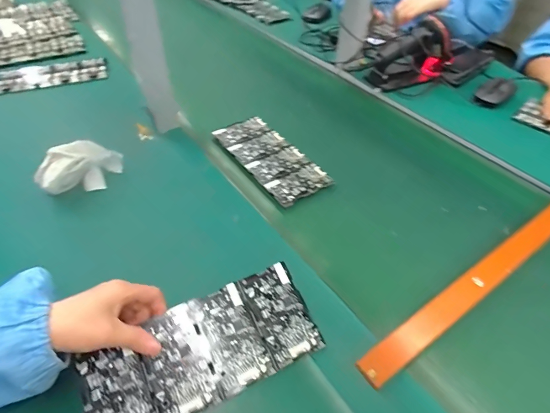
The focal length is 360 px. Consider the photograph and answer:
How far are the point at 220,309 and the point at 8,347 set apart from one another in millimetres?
179

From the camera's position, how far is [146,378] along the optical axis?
338 mm

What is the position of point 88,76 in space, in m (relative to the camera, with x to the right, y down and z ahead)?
(-0.412, -0.286, 0.792)

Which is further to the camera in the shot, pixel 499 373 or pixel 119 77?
pixel 119 77

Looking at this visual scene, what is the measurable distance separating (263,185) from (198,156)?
0.391 feet

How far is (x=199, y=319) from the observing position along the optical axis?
0.37 m

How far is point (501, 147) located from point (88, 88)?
0.90 m

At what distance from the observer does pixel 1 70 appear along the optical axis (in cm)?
83.9

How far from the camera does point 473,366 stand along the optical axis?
0.37 meters

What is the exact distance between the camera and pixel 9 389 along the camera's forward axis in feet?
0.96

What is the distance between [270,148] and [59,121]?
57.6cm

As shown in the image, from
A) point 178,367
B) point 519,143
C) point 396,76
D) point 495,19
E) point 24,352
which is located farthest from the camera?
point 495,19

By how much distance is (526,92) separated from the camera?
0.76m

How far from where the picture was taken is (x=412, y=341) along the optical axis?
0.37 metres

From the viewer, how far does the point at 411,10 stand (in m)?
0.93

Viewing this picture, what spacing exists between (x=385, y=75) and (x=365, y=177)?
24.0cm

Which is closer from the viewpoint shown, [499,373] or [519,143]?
[499,373]

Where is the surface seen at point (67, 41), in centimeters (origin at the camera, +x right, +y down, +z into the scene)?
(-52.5, -41.9, 91.0)

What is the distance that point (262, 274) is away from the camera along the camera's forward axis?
1.307 feet

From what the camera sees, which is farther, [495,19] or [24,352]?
[495,19]

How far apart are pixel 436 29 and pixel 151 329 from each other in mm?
767

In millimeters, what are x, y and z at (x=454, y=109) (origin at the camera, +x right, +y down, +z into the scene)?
(377, -203, 753)

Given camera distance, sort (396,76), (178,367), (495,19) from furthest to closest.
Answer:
(495,19)
(396,76)
(178,367)
